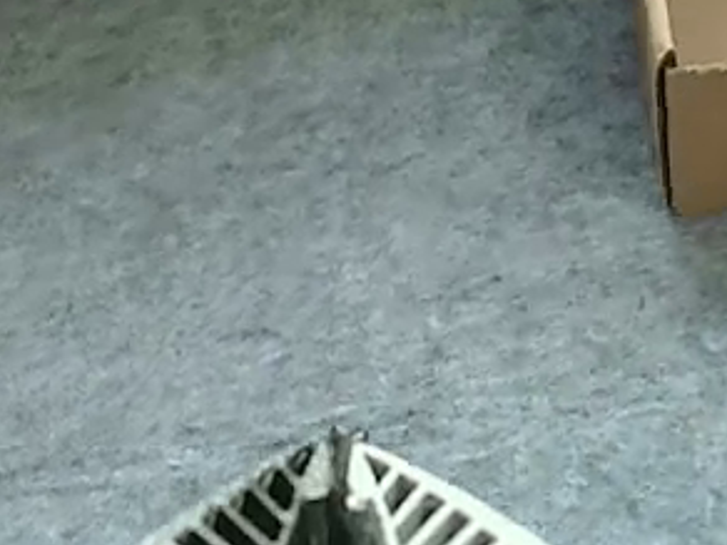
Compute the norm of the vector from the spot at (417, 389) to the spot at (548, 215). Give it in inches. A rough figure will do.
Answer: Estimated: 2 in.
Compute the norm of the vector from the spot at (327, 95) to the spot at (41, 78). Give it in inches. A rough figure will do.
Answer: Estimated: 4 in.
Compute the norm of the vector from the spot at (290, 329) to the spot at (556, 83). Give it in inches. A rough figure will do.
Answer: Estimated: 4 in.
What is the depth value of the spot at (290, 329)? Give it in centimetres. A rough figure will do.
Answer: It's about 29 cm away.
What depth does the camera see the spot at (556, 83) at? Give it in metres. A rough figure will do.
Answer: Depth: 0.31 m.
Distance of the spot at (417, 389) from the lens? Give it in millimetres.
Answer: 264 mm from the camera.
